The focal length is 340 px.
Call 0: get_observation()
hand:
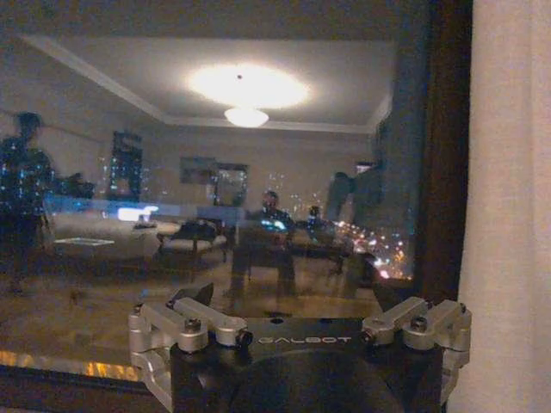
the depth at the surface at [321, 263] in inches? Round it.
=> It's about 32 inches away.
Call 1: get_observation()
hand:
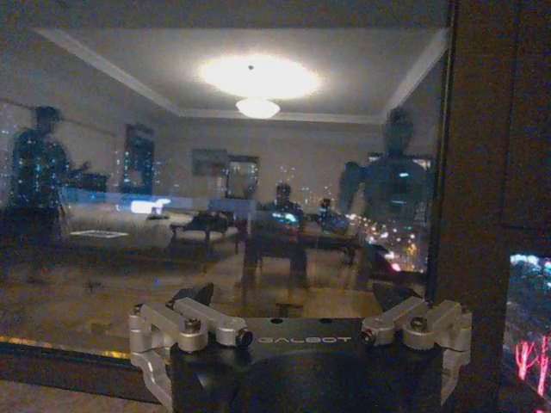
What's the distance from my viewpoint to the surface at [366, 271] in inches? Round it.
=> The camera is 30 inches from the surface at [366, 271].
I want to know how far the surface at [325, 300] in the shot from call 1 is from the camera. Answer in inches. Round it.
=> It's 31 inches away.
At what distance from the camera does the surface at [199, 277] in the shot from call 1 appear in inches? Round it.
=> Estimated at 28 inches.
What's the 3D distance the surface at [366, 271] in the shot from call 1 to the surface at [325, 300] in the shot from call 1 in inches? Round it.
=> The distance is about 4 inches.
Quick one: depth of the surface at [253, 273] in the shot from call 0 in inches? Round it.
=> Roughly 33 inches from the viewpoint.
